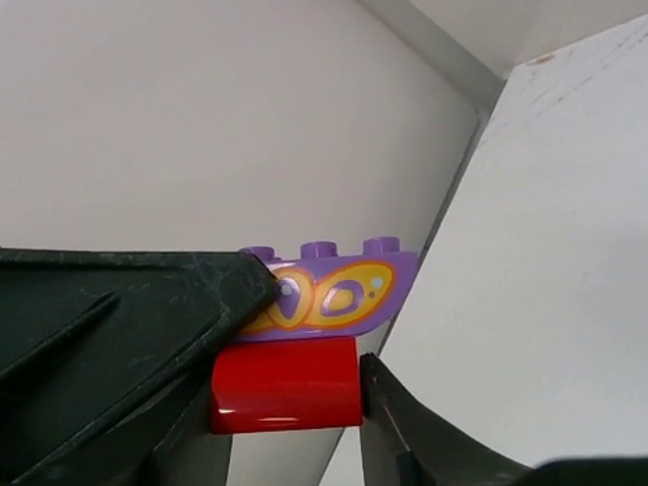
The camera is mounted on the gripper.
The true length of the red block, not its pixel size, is 3 cm.
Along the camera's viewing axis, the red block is 12 cm out.
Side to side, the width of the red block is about 2 cm.
